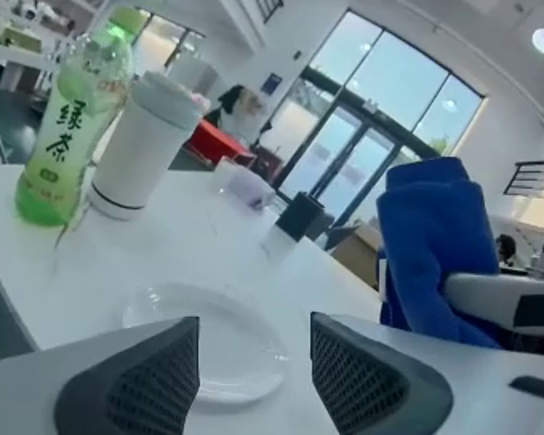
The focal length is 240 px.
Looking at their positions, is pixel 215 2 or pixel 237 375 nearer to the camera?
pixel 237 375

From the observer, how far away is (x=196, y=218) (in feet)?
1.39

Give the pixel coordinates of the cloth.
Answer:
(444, 245)

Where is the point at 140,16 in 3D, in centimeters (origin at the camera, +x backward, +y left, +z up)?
(-13.9, 10.3, 15.8)

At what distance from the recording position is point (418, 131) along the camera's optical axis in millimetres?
4351

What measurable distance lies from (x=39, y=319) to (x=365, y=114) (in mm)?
5317

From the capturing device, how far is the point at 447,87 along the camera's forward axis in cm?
405.1

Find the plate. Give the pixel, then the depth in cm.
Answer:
[210,341], 22.0 cm

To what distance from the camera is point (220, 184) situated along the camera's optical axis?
60.7 centimetres

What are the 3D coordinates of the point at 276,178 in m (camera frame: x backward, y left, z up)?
(-5.030, -0.090, 0.819)

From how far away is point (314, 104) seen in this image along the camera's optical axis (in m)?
4.68

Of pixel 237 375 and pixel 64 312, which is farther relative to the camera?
pixel 237 375

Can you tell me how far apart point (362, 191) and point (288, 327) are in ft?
15.89

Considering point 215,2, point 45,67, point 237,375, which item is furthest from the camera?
point 215,2

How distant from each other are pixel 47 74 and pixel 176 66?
9.870ft

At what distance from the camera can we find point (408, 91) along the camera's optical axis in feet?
13.99

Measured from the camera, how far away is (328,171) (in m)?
4.87

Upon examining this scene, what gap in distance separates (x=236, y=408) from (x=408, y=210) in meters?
0.21

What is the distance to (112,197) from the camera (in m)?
0.25
